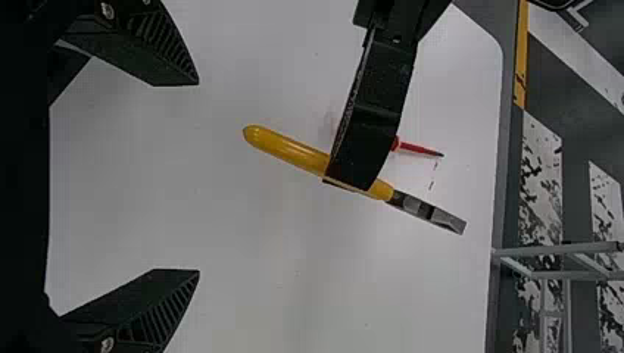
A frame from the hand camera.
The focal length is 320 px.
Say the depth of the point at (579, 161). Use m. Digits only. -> 2.25
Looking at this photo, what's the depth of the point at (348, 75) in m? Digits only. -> 0.48
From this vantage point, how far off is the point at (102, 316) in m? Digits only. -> 0.12
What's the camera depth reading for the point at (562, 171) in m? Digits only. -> 2.12
